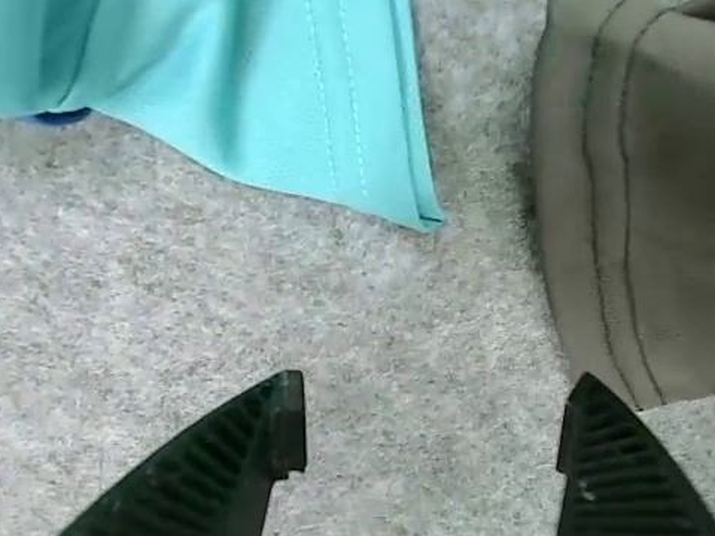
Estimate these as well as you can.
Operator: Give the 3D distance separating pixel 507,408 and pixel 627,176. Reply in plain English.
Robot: It's about 7.5 cm.
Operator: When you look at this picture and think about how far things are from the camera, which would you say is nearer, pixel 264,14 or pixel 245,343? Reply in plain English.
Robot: Pixel 264,14 is the nearer one.
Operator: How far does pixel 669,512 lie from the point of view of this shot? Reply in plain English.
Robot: 9.0 cm from the camera.
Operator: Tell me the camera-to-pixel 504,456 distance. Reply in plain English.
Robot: I'd say 20.9 cm.
